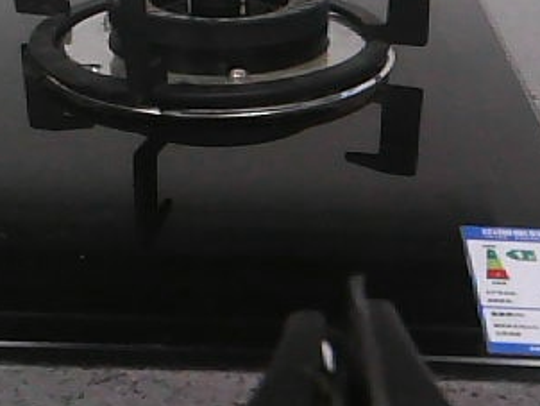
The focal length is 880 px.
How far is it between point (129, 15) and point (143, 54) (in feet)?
0.065

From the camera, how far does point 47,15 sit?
1.522ft

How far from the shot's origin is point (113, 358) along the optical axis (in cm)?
24.4

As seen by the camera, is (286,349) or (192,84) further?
(192,84)

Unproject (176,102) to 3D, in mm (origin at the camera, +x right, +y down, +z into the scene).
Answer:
(-39, -42, 368)

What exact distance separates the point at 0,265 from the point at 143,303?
0.163 ft

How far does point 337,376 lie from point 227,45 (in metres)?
0.308

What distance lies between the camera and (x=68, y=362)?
0.244 m

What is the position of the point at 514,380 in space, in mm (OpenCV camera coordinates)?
(65, 47, 237)

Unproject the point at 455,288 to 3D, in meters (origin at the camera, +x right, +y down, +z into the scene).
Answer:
(0.055, 0.026, 0.264)

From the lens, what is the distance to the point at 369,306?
0.115 meters

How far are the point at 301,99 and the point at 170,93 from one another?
0.055 meters

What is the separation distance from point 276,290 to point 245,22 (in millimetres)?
165

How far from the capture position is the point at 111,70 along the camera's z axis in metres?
0.401

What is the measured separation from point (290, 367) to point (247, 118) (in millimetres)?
278

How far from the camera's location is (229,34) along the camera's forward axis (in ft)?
1.273

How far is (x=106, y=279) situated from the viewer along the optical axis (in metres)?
0.270

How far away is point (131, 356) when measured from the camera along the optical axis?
24.4 cm

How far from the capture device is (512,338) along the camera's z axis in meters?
0.243
